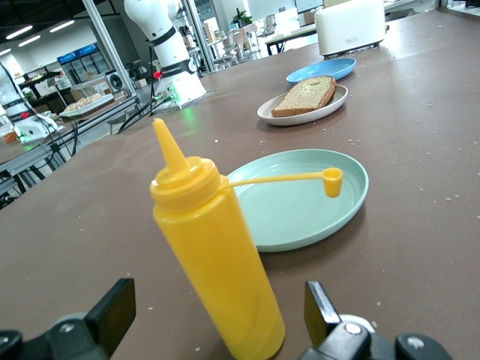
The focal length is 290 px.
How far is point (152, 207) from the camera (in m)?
0.468
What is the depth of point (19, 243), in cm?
49.7
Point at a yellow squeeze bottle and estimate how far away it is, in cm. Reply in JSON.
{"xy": [197, 211], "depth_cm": 14.8}
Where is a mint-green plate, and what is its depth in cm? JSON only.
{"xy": [290, 215], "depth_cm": 33.6}
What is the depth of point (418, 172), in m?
0.344
